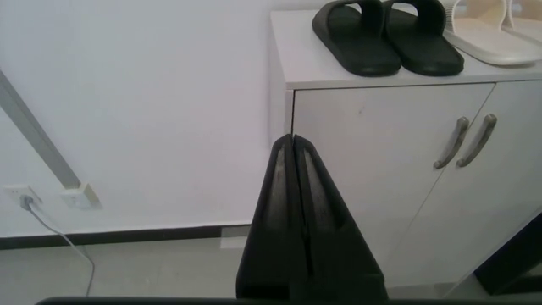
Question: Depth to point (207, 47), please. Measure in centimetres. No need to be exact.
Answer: 59 cm

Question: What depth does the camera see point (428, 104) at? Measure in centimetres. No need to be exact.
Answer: 36 cm

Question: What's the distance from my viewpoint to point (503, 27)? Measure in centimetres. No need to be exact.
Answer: 41 cm

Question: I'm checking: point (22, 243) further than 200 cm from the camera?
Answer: No

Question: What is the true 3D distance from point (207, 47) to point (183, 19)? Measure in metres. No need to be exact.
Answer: 0.07 m

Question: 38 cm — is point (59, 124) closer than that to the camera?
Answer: No

